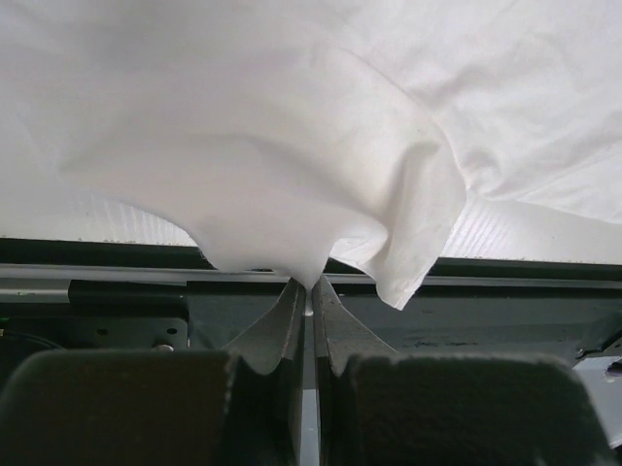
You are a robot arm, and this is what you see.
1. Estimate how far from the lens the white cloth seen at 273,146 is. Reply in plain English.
The z-distance from the camera to the white cloth seen at 273,146 is 16.9 cm.
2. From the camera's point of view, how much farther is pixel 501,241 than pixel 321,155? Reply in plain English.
The range offset of pixel 501,241 beyond pixel 321,155 is 7.0 cm.
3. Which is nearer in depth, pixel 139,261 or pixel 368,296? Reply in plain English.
From the camera's viewpoint, the closer of pixel 139,261 and pixel 368,296 is pixel 139,261.
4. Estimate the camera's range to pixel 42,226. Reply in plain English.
The estimated depth of pixel 42,226 from the camera is 18.3 cm.
